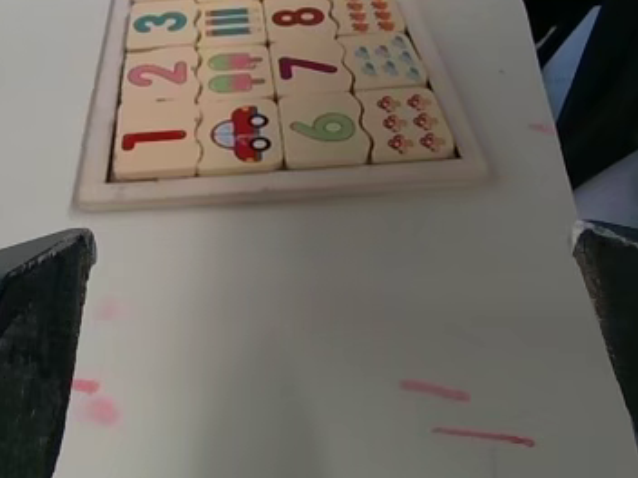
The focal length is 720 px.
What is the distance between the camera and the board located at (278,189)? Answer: The depth is 22.2 centimeters.
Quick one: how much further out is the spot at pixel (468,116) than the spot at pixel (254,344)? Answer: The gap is 6.8 centimeters.
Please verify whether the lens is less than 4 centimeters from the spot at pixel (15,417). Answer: no
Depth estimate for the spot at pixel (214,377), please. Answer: Estimated at 17.9 centimeters.
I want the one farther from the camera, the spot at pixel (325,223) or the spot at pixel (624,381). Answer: The spot at pixel (325,223) sits farther back.
